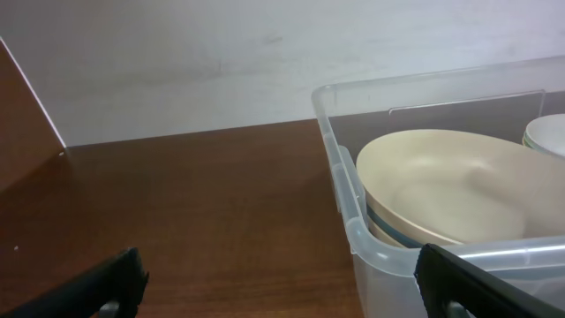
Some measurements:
Should you shift left or right to be lined up with the white bowl located at (463, 188)?
right

What is the depth gap between the gripper fingertips and the white bowl located at (463, 188), along the approach direction only (centimeters)? Digits only.
20.7

For alignment with the container located at (485, 101), is a left correction of the hand required?
no

Tell me the along-axis distance from the gripper's tips to the container located at (485, 101). (Unit: centimeters) Digits only.
29.0

